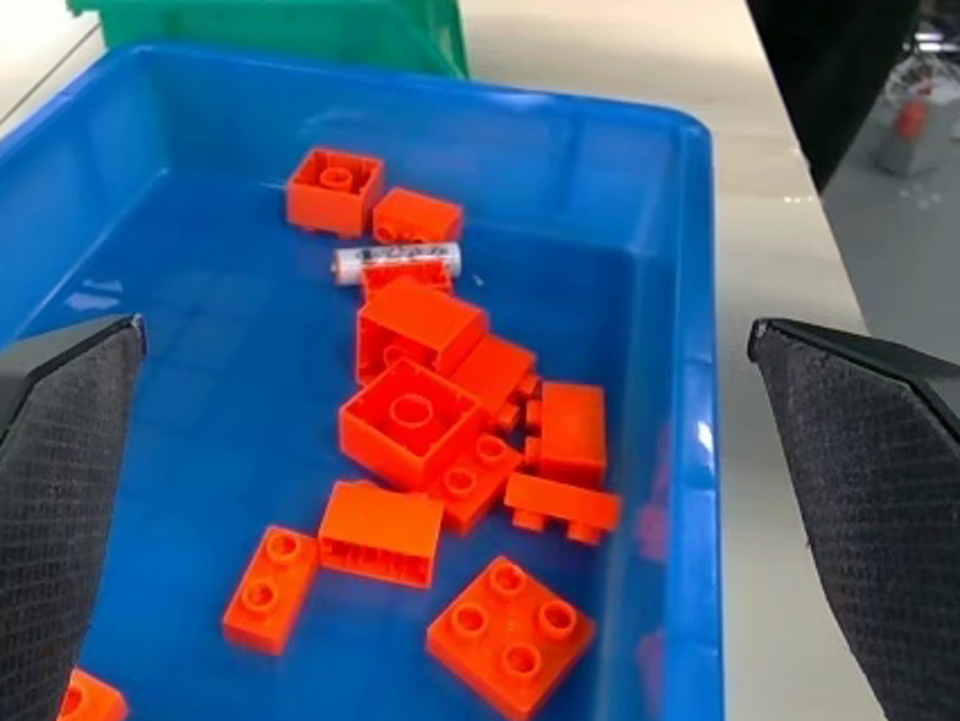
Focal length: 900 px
Is the orange brick at column 511, row 638's width under 2.4 inches? yes
which of the orange brick at column 511, row 638 and the battery at column 351, row 263 does the camera see from farther away battery
Measure the straight-line distance from the battery at column 351, row 263 to the orange brick at column 511, row 638. Give it in inches. 5.7
